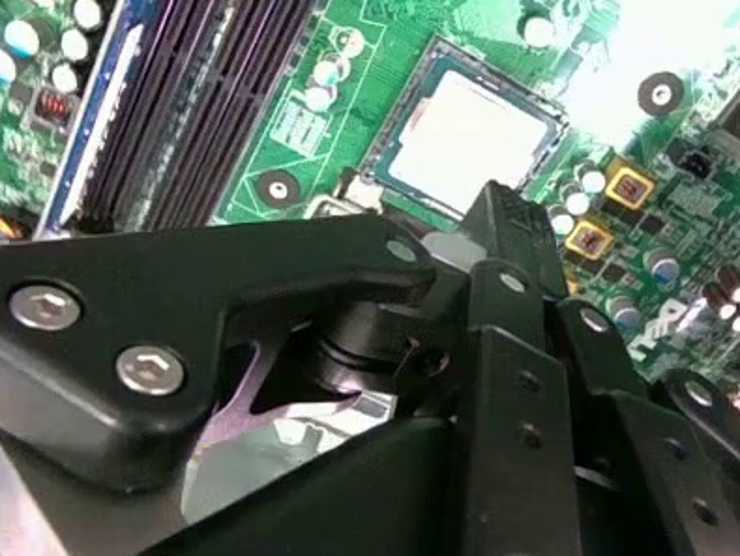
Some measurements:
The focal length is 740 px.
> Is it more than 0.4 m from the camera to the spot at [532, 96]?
Nope
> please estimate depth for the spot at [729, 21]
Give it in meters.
About 0.177 m
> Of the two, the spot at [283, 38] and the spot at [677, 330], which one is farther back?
The spot at [677, 330]
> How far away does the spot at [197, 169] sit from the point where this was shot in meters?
About 0.204 m
